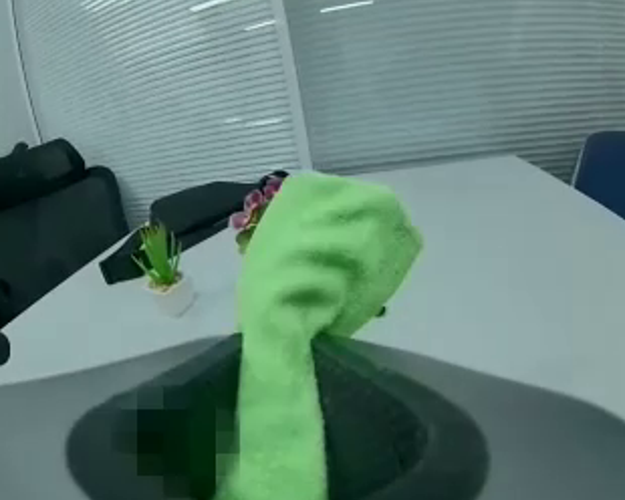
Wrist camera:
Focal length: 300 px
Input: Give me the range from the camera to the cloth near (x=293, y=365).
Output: Estimated at 10.4 cm.
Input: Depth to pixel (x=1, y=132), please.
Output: Close to 91.5 cm.
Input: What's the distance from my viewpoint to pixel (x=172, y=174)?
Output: Approximately 90.6 cm.
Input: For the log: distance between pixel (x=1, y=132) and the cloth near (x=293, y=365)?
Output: roughly 172.4 cm
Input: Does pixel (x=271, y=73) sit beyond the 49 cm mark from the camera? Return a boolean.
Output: true
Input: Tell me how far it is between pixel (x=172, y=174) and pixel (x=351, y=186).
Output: Looks like 93.8 cm.
